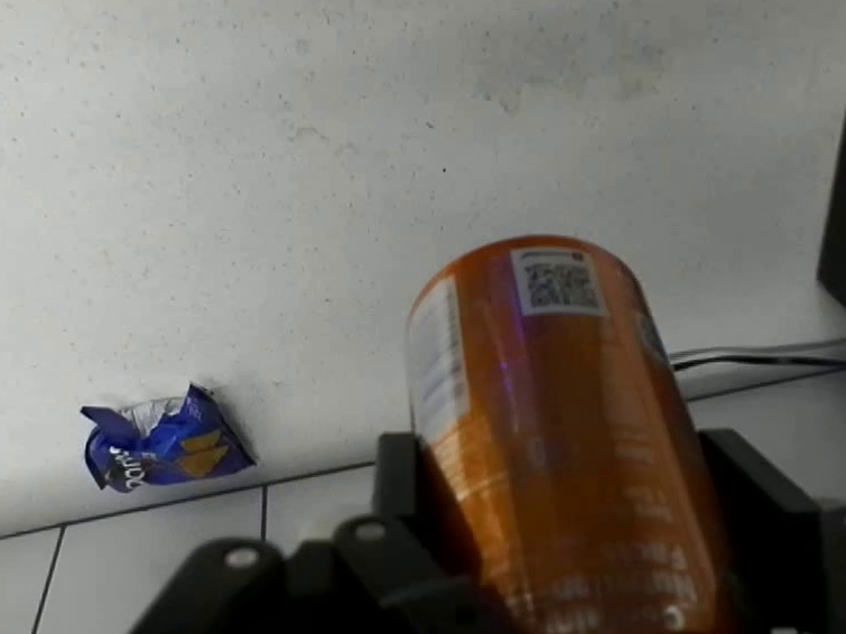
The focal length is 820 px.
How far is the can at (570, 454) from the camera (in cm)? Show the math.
True span ~ 4.9 cm
Opposite edges: (425, 489), (692, 426)
Apparent span = sqrt((692 - 425)**2 + (489 - 426)**2) = 274 px
Depth = focal length * true span / apparent span = 820 * 4.9 / 274 = 14.7 cm
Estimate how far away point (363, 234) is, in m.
0.63
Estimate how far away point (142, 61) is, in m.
0.53
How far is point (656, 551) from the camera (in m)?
0.12
